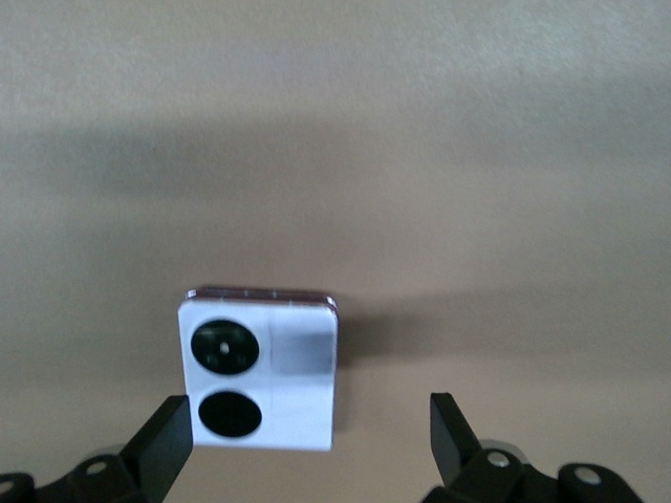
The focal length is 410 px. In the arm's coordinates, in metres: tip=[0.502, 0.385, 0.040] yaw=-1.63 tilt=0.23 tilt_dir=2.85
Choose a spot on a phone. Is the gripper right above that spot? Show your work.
Phone: at (261, 372)
Going straight down, the gripper lands at: (316, 365)
Error right in the picture ~ -0.026 m
Error up in the picture ~ -0.005 m
Picture right, in the arm's axes = (cos(yaw), sin(yaw)) = (cos(-1.63), sin(-1.63)) = (-0.059, -0.998)
Picture up, in the arm's axes = (-sin(yaw), cos(yaw)) = (0.998, -0.059)
Move = error right * picture right + error up * picture up = -0.026 * (-0.059, -0.998) + (-0.005) * (0.998, -0.059) = (-0.003, 0.026) m
Target = tip + move = (0.502, 0.385) + (-0.003, 0.026) = (0.499, 0.411) m
Length of the move = sqrt((-0.003)**2 + 0.026**2) = 0.026 m
Lined up (within 0.02 m)? 0.026 >= 0.02, so no
